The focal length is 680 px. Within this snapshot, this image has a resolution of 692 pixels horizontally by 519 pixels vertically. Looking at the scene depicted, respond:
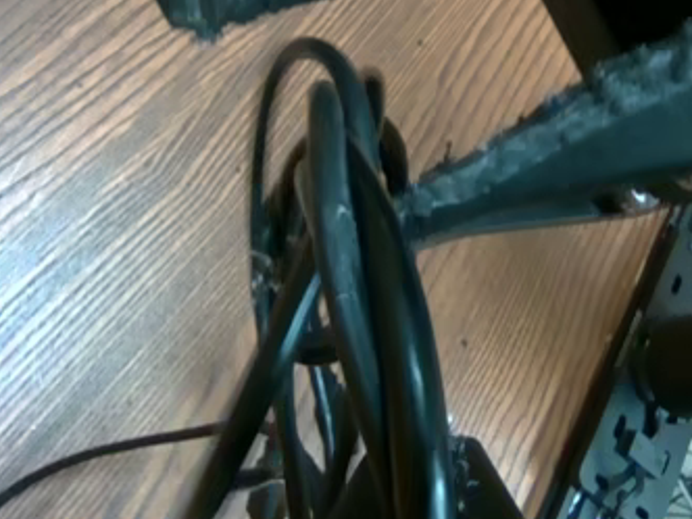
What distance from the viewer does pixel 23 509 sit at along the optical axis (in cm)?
31.0

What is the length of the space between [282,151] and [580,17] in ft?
0.874

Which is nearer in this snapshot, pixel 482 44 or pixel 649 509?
pixel 649 509

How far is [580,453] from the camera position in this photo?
39.1 cm

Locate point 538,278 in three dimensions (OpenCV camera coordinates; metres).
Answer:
(0.125, 0.012, 0.427)

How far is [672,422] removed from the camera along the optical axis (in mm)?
405

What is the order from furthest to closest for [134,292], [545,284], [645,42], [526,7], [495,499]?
[526,7] → [545,284] → [134,292] → [645,42] → [495,499]

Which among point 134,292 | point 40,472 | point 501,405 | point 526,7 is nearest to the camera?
point 40,472

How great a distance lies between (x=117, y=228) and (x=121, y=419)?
0.297ft

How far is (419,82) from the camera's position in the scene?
42.7cm

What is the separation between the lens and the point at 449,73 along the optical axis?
436 millimetres

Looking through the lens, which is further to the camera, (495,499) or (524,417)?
(524,417)

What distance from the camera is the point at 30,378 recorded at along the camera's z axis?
32.1cm

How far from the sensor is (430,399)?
0.249 ft

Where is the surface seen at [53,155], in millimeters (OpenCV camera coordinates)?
(-139, -51, 343)

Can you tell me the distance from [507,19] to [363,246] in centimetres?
43.0

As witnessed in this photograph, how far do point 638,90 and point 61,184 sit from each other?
0.311 meters

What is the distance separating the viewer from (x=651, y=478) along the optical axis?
1.300ft

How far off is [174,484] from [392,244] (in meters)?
0.282

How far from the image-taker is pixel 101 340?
13.14 inches

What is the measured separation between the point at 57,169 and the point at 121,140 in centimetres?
3.3

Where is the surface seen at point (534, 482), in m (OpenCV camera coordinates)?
(0.112, 0.132, 0.396)

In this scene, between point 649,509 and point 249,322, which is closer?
point 249,322
